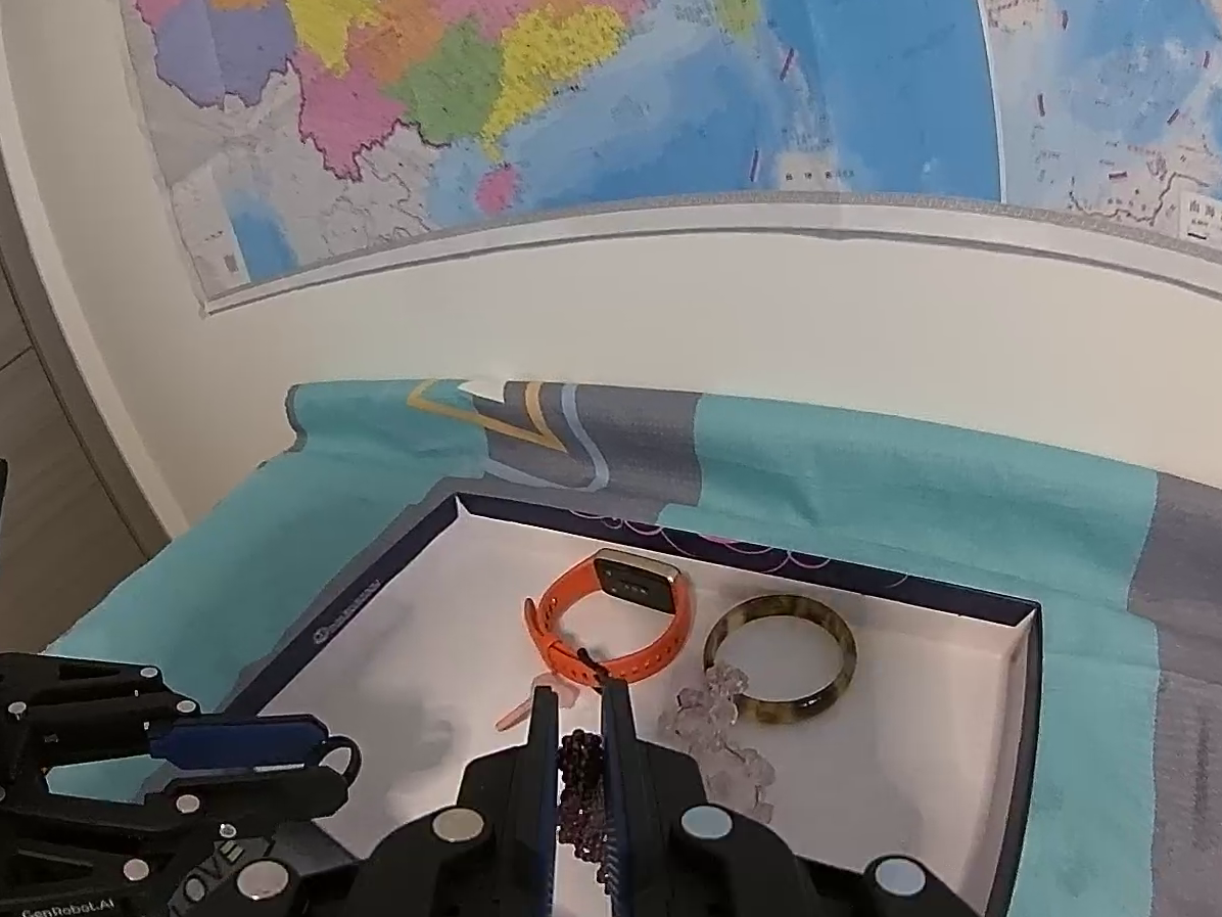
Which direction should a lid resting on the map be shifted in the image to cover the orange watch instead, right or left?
Right

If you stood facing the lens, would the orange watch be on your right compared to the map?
No

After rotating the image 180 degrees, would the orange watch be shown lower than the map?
No

